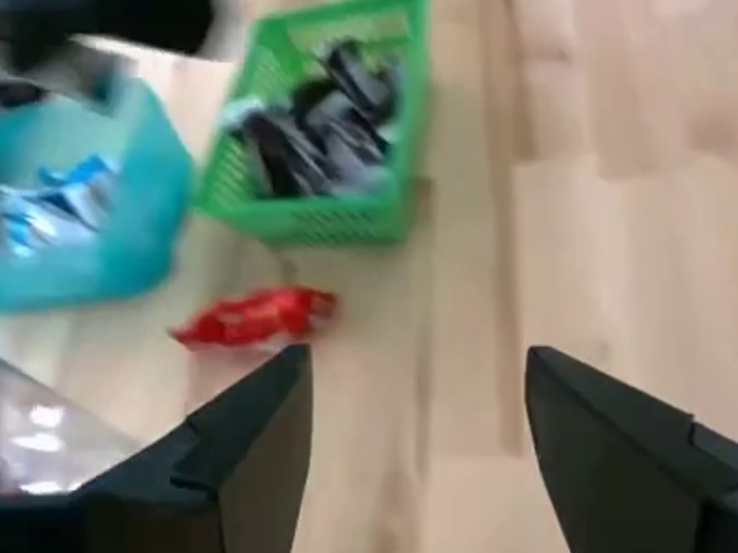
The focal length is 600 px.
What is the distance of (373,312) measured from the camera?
1.010ft

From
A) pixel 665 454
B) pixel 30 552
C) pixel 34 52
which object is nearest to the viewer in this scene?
pixel 30 552

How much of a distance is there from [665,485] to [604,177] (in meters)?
0.262

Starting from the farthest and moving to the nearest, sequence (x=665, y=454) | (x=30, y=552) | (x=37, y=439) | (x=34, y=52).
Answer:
(x=37, y=439) > (x=34, y=52) > (x=665, y=454) > (x=30, y=552)

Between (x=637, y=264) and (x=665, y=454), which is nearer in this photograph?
(x=665, y=454)

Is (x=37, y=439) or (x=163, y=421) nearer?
(x=163, y=421)

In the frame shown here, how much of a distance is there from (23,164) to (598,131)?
400 mm

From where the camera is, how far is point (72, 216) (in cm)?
38.1

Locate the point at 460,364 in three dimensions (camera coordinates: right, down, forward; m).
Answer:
(0.042, 0.041, 0.279)

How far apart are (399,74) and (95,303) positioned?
0.240 metres

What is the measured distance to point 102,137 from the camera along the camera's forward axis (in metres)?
0.410

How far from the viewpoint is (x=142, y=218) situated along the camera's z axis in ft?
1.146

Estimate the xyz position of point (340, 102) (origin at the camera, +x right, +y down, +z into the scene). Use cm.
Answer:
(-1.7, -10.2, 34.9)

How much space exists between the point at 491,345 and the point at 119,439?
0.205 metres

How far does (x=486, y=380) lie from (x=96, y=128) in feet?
1.017

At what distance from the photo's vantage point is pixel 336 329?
1.021ft

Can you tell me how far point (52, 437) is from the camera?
33.8 cm

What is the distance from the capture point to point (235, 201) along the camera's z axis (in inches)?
13.06

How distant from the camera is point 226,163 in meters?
0.330

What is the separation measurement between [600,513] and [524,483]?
0.177 m

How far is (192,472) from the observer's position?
0.062 metres

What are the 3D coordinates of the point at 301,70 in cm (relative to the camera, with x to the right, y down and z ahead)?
(-4.4, -13.6, 39.1)
